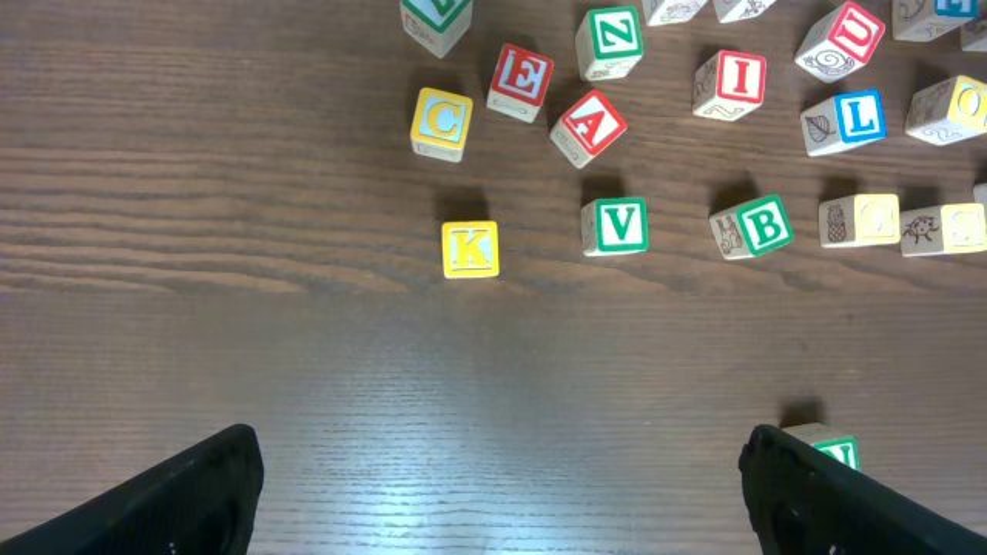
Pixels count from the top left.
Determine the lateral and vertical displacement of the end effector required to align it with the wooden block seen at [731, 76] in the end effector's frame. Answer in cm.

right 13.8, then up 5.0

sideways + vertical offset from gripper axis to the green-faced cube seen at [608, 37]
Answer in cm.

right 6.4, then up 7.0

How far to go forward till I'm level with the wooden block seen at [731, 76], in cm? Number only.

24.5

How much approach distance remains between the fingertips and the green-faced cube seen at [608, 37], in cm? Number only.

24.6

